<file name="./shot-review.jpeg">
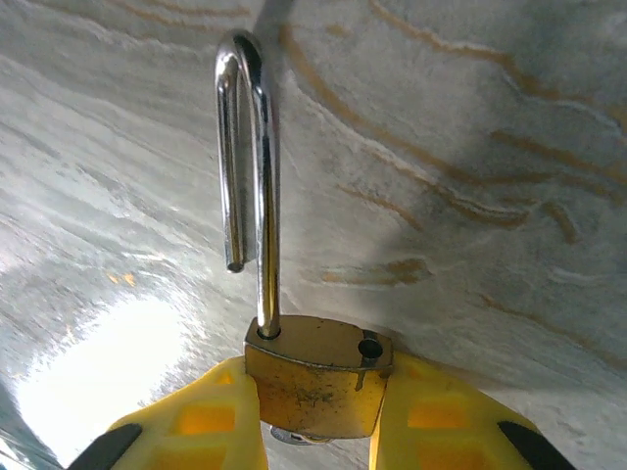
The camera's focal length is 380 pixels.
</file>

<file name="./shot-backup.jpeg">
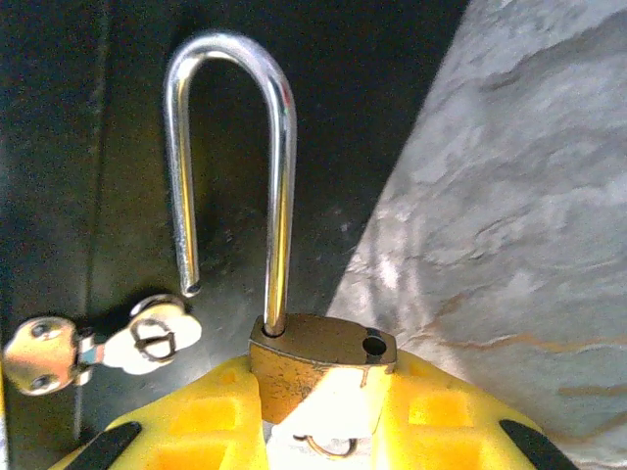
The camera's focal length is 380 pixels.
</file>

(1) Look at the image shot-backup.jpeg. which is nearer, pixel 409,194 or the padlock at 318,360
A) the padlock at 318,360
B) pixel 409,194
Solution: A
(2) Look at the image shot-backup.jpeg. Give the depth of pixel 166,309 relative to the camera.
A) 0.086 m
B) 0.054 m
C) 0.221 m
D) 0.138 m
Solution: A
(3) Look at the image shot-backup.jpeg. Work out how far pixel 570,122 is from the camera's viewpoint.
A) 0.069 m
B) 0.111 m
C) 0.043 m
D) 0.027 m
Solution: A
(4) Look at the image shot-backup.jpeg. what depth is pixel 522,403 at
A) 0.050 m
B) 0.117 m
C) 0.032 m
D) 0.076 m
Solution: D
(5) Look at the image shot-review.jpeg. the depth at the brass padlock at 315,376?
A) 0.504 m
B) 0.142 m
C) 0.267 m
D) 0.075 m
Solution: D
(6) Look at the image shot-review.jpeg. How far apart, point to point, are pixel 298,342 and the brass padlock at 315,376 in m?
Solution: 0.008 m
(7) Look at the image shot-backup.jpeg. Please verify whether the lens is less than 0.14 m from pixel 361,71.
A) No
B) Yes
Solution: B
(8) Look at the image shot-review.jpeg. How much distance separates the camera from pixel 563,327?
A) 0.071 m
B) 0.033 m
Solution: A
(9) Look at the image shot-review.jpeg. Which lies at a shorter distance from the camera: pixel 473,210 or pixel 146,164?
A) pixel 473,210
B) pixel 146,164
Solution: A
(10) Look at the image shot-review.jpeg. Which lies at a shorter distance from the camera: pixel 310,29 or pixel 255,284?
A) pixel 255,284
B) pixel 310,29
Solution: B
